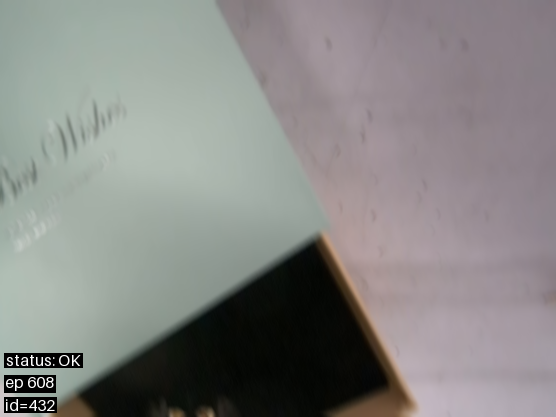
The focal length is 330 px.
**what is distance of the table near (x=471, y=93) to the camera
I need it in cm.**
13

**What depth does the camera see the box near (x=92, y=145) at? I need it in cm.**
7

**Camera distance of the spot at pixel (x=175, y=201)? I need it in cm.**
8

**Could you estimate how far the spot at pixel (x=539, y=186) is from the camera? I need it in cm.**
14

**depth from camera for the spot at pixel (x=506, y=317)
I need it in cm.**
14

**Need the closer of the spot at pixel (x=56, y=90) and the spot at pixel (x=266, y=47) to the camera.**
spot at pixel (x=56, y=90)

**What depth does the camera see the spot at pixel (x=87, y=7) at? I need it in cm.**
7

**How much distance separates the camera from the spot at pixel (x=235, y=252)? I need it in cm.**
8

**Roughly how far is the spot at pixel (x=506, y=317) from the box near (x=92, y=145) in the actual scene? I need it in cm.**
15

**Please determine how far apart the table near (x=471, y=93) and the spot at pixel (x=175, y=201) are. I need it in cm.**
10

